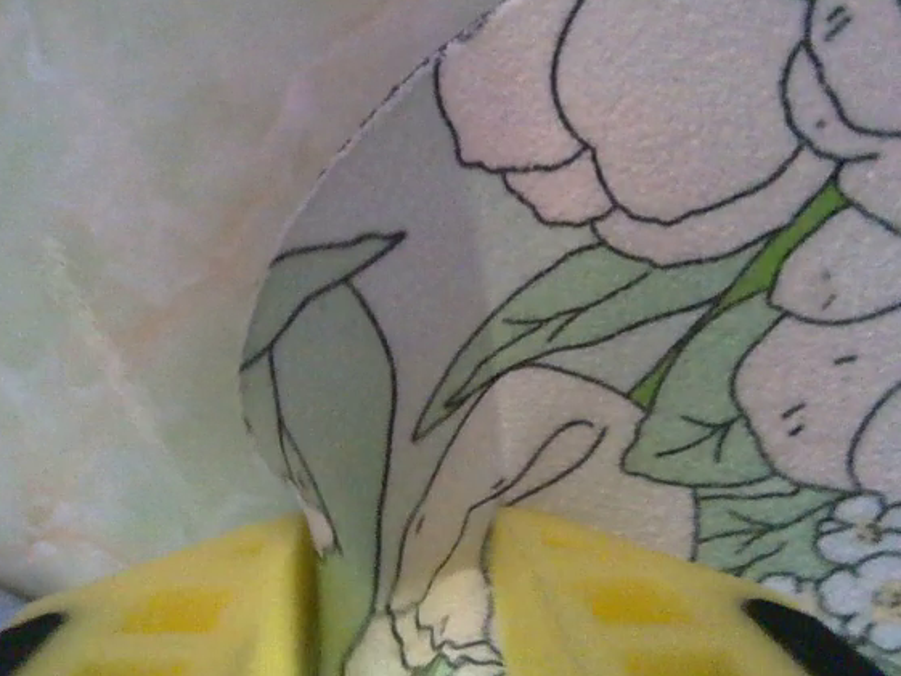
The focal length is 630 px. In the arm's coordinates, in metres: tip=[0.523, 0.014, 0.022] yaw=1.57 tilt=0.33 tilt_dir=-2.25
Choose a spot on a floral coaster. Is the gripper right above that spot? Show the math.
Floral coaster: pixel (596, 230)
Going straight down, the gripper lands at: (403, 539)
Gap right in the picture ≈ 0.025 m
Gap up in the picture ≈ 0.046 m
Picture right, in the arm's axes = (cos(yaw), sin(yaw)) = (cos(1.57), sin(1.57)) = (0.001, 1.000)
Picture up, in the arm's axes = (-sin(yaw), cos(yaw)) = (-1.000, 0.001)
Move = gap right × picture right + gap up × picture up = 0.025 × (0.001, 1.000) + 0.046 × (-1.000, 0.001) = (-0.046, 0.025) m
Goal = tip + move = (0.523, 0.014) + (-0.046, 0.025) = (0.477, 0.039) m
Distance to move = √((-0.046)² + 0.025²) = 0.052 m
Lined up (within 0.02 m)? 0.052 ≥ 0.02, so no
